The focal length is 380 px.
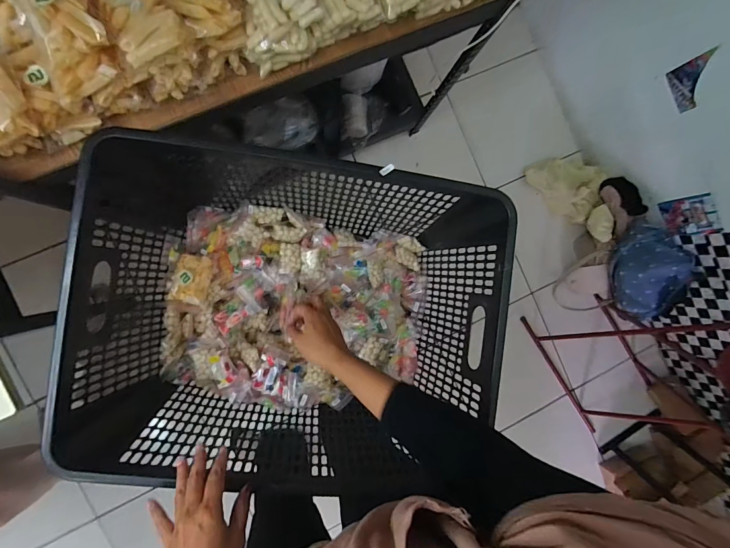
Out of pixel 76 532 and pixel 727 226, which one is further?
pixel 76 532

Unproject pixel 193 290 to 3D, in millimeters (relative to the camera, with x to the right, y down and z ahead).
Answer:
(-290, 29, 636)

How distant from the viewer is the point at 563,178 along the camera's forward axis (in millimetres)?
1291

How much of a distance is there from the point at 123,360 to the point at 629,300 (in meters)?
1.442

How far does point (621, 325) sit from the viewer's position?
1.430 meters

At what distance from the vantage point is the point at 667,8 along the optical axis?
1067 millimetres

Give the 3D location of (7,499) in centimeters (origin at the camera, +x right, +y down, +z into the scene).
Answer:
(-74.5, 46.9, 78.3)

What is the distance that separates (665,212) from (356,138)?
1000 mm

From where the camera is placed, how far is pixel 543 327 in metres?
1.388

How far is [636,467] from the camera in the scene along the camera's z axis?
4.592 ft

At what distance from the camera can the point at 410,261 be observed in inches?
29.62

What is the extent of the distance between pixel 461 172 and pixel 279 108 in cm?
66.4

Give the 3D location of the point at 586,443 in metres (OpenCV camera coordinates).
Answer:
(0.839, 0.642, 1.421)

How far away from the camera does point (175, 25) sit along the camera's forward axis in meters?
0.457

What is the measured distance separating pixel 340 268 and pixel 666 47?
1186 millimetres

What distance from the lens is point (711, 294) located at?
47.85 inches

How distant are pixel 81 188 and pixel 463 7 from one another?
0.632 meters

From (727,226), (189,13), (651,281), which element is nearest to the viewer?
(189,13)

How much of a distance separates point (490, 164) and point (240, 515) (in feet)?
5.121

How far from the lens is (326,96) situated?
1.004 metres

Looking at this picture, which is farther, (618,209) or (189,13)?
(618,209)

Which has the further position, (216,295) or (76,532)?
(76,532)

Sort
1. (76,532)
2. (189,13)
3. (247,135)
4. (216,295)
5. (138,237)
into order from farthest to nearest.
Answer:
(76,532), (247,135), (216,295), (138,237), (189,13)
